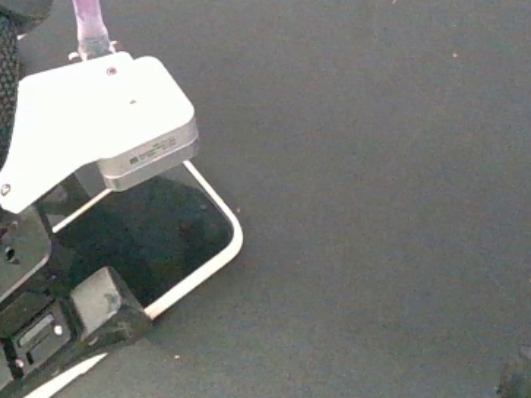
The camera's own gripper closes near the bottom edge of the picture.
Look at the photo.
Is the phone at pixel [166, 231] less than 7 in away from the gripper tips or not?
No

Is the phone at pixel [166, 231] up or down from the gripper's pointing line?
Down

